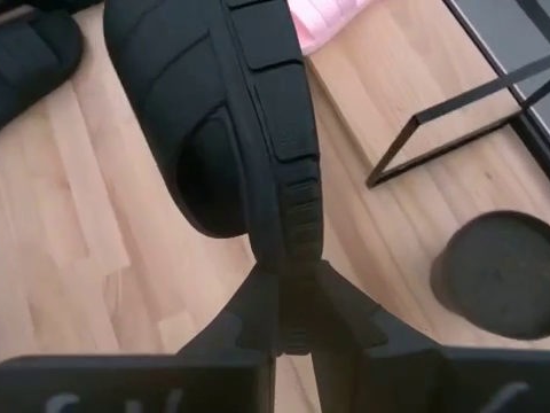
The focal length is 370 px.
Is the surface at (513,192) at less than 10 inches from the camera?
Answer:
no
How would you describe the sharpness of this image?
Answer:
Somewhat soft and slightly blurred
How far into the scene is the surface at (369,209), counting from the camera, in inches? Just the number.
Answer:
18.8
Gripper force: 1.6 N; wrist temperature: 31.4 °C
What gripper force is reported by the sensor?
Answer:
1.6 N
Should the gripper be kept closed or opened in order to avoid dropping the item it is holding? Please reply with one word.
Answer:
Closed
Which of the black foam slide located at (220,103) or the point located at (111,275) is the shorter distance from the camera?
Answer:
black foam slide
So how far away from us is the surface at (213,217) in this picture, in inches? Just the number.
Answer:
5.1
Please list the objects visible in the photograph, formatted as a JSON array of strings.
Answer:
["black slide held in the gripper", "black footwear at the left", "pink item at the top", "black metal frame", "dark round object", "pale wooden surface", "black gripper"]
